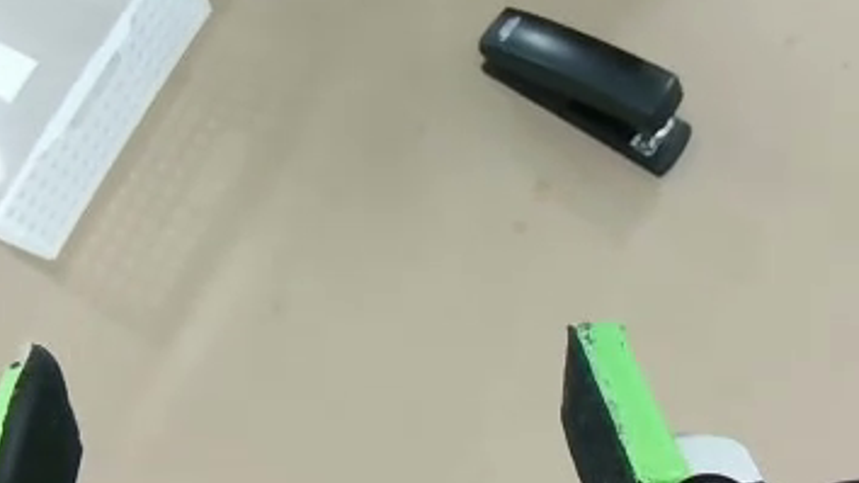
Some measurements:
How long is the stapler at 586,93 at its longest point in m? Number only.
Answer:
0.118
